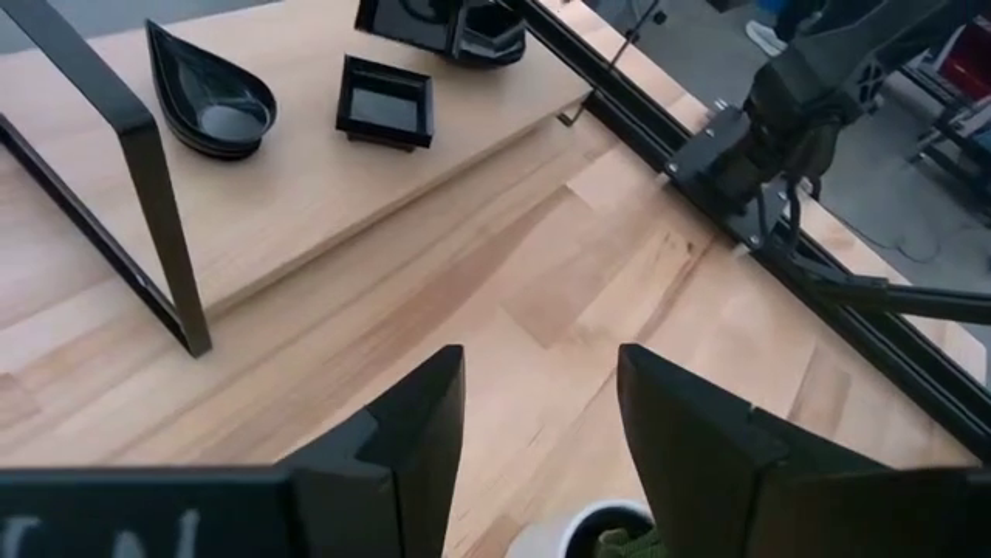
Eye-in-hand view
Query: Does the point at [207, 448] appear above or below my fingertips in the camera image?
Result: Below
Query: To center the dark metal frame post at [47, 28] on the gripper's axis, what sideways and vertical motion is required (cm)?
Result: 13.8 cm left; 7.5 cm up
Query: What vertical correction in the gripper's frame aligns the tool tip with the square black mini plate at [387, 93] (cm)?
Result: 6.1 cm up
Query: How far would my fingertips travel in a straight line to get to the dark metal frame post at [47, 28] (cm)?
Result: 16.8 cm
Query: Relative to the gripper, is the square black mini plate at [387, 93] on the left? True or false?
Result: True
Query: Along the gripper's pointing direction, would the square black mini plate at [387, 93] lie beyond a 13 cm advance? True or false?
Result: True
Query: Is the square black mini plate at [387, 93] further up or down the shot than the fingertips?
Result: Up
